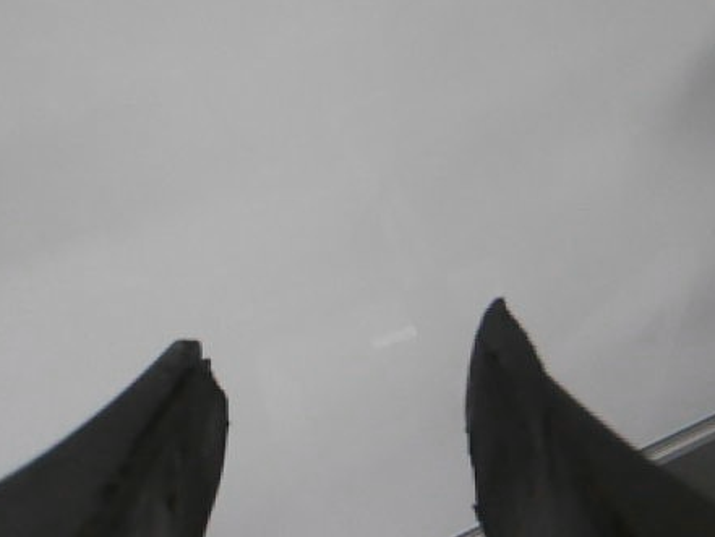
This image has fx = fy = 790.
The depth at the spot at pixel x=401, y=532 is 17.7 inches.
The distance from the camera to the spot at pixel x=672, y=138 is 15.9 inches.
Seen from the camera, the spot at pixel x=307, y=65 lies at a depth of 12.6 inches.
From where the picture was taken, the spot at pixel x=346, y=382 is about 15.5 inches away.
The distance from the spot at pixel x=401, y=532 to the spot at pixel x=672, y=138 is 10.0 inches.
In this image, the depth of the spot at pixel x=573, y=122 is roughly 14.9 inches.
The estimated depth of the spot at pixel x=401, y=107 from the camera is 13.5 inches.
From the viewpoint of this photo, the spot at pixel x=245, y=531 is 16.2 inches away.
